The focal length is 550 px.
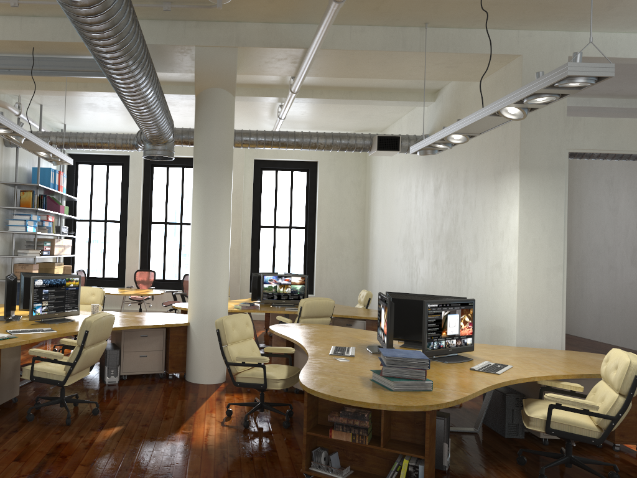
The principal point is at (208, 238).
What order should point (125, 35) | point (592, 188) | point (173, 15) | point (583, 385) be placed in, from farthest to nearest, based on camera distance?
point (592, 188) > point (173, 15) > point (583, 385) > point (125, 35)

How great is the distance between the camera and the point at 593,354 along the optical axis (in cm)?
566

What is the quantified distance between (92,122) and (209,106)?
6089 millimetres

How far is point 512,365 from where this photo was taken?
4.91 m

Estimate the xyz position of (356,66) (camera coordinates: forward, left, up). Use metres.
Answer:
(7.24, -1.94, 2.26)

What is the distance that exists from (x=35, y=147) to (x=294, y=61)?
11.5 feet

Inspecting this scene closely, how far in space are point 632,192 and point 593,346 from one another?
125 inches

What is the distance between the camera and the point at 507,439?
515 cm

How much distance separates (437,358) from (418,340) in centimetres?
67

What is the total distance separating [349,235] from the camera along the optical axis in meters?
13.5

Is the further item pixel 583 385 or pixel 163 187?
pixel 163 187

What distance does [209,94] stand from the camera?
6955mm

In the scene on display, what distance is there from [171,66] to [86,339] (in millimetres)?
4096

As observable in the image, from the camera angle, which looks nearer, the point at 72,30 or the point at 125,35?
the point at 125,35

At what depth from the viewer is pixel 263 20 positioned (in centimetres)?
661

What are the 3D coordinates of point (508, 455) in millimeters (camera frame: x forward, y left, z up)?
(4728, -2573, -1858)

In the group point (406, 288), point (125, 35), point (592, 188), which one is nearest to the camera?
point (125, 35)

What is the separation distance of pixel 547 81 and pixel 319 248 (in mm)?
9798

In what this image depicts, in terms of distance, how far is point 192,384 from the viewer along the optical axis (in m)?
6.81

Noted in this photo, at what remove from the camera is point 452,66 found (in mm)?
7110

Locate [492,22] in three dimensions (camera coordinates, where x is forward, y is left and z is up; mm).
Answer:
(6441, -3317, 2524)

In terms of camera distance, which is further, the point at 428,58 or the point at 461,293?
the point at 461,293

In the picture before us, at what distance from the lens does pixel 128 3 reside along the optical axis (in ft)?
14.1
